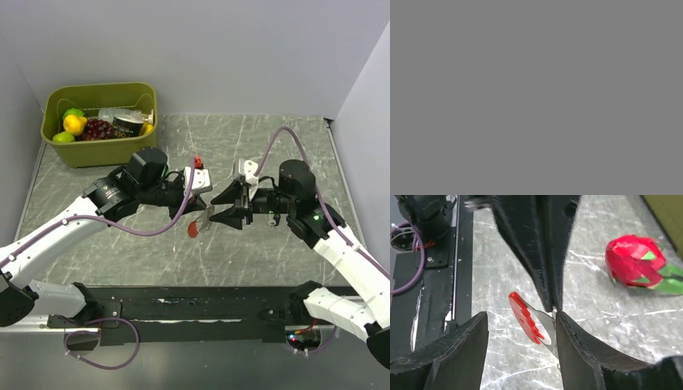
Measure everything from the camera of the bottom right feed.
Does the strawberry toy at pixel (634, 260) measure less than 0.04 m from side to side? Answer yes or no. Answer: no
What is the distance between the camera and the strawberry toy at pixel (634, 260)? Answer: About 41.5 cm.
